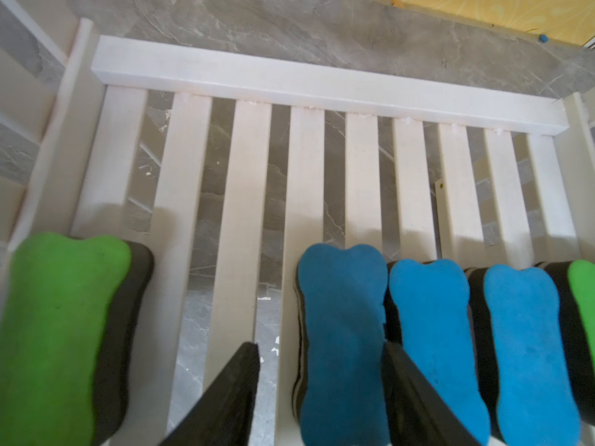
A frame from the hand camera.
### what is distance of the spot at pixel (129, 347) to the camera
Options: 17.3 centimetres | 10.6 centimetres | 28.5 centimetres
10.6 centimetres

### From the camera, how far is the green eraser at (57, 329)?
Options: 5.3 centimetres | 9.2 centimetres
9.2 centimetres

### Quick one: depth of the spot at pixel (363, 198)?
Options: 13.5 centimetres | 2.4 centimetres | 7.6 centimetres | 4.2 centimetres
13.5 centimetres

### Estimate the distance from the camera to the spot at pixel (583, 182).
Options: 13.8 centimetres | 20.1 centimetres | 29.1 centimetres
13.8 centimetres

